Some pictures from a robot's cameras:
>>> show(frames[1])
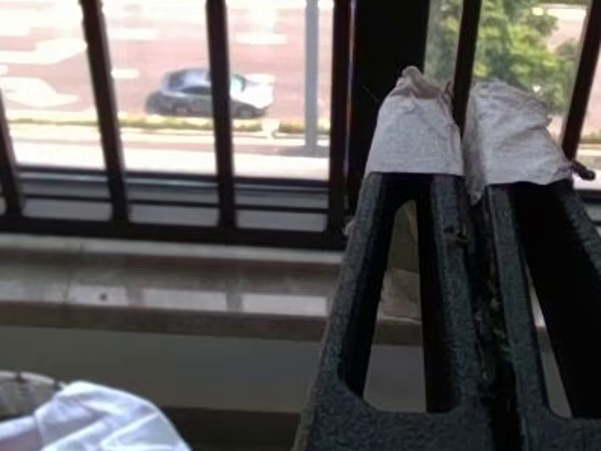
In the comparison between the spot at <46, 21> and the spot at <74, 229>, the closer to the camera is the spot at <46, 21>.
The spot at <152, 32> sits 105.5 cm from the camera.
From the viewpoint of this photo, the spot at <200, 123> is 115.0 cm away.
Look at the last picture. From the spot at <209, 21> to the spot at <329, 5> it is 12.9 cm.
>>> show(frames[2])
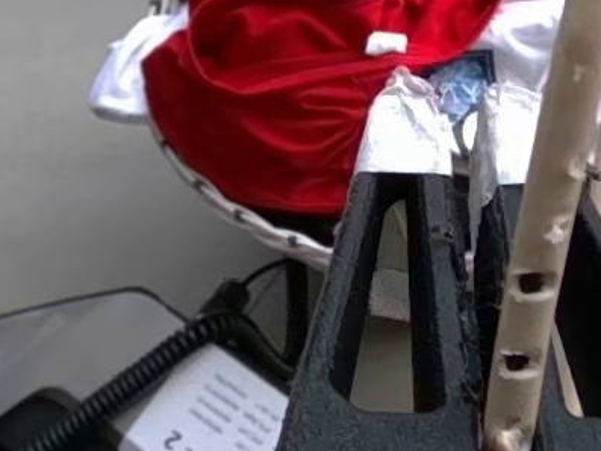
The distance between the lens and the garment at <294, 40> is 61.9 cm.
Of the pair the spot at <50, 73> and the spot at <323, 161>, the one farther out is the spot at <50, 73>.
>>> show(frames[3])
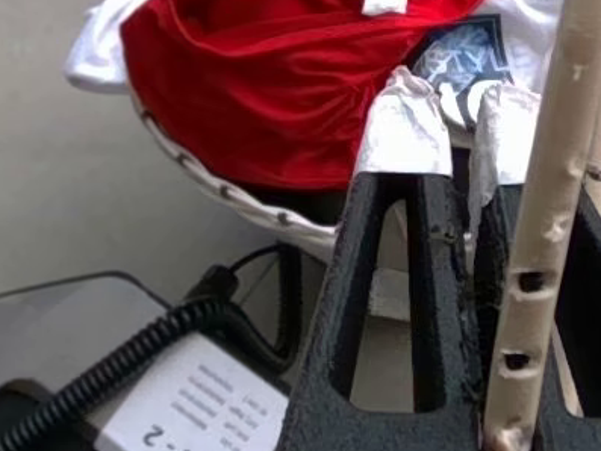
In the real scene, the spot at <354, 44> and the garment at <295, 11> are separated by 3.9 cm, point to point.
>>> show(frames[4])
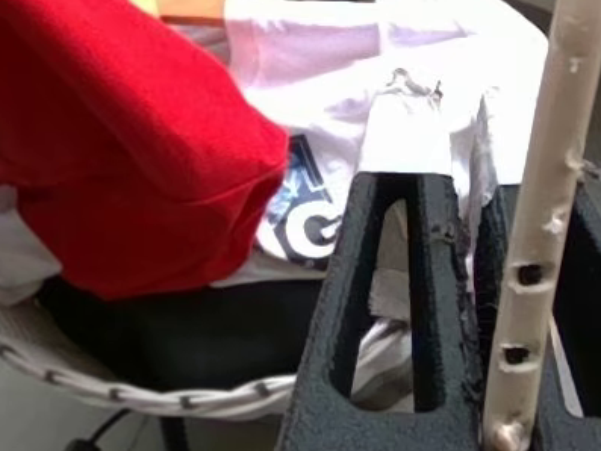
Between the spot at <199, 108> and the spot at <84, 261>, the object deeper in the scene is the spot at <84, 261>.
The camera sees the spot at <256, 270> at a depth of 61.0 cm.
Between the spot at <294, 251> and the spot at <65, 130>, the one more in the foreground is the spot at <65, 130>.
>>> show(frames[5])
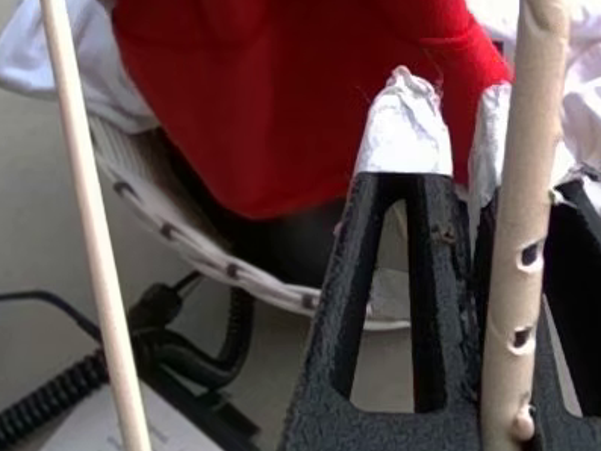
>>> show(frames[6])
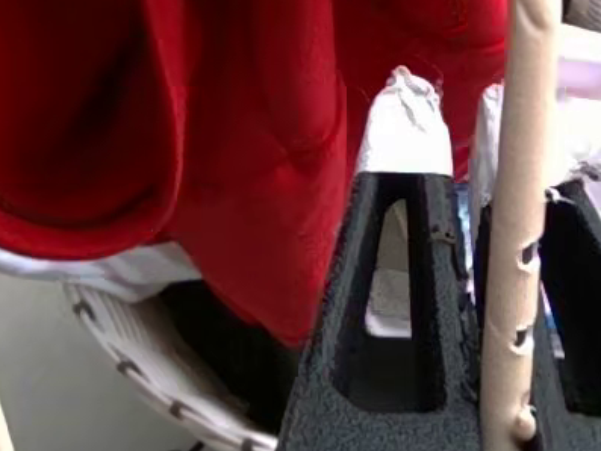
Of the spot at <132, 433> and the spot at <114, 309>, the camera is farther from the spot at <132, 433>.
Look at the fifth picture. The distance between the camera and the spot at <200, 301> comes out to 84.0 cm.
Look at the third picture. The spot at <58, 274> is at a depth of 97.5 cm.
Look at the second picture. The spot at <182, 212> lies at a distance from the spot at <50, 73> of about 22.7 cm.
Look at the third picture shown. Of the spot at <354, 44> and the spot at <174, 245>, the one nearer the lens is the spot at <354, 44>.
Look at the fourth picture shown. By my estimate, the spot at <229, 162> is 52.5 cm from the camera.
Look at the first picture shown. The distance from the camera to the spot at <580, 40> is 101.5 cm.
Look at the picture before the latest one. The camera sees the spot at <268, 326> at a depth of 82.8 cm.
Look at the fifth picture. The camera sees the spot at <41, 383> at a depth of 60.5 cm.
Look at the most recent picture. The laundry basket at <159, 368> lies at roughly 54.9 cm from the camera.
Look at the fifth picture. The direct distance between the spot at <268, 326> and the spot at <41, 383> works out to 25.6 cm.
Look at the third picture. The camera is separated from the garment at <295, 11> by 57.0 cm.
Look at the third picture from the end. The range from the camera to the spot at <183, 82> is 49.4 cm.
